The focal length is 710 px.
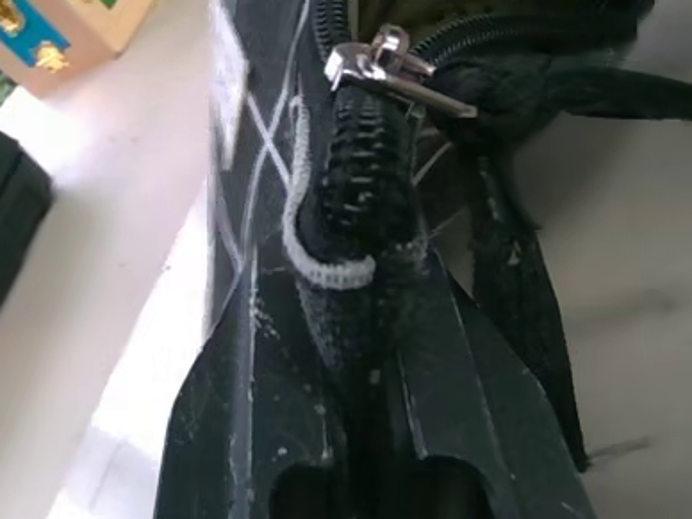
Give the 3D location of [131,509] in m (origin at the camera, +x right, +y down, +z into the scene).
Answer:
(-0.058, 0.067, 0.193)

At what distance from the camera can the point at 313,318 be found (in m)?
0.067

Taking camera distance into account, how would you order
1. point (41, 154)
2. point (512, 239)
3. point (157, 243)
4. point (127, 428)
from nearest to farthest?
point (512, 239)
point (127, 428)
point (157, 243)
point (41, 154)

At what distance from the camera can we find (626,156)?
173mm

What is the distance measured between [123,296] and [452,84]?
20.2cm

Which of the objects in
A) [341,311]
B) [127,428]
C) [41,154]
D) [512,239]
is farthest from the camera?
[41,154]

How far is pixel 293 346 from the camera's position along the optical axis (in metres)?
0.069

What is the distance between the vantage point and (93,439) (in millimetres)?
221

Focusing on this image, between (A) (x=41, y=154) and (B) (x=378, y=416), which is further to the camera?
(A) (x=41, y=154)

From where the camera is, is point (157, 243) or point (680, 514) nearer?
point (680, 514)

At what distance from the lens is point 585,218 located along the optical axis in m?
0.169

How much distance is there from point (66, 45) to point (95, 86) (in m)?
0.041

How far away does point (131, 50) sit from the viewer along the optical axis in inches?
17.46

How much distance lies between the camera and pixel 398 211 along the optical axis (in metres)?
0.065

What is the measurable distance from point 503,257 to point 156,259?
7.28 inches

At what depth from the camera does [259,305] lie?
7.2cm

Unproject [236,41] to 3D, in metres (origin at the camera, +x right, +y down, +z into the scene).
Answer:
(-0.020, -0.040, 0.127)

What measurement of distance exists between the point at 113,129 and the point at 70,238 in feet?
0.265

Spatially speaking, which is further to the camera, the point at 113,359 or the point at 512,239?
the point at 113,359

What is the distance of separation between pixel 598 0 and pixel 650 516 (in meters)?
0.097

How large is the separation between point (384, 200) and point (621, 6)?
10.5cm

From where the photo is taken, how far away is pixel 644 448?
0.134 meters

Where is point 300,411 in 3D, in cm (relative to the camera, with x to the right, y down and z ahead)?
(-0.4, 1.3, 6.3)
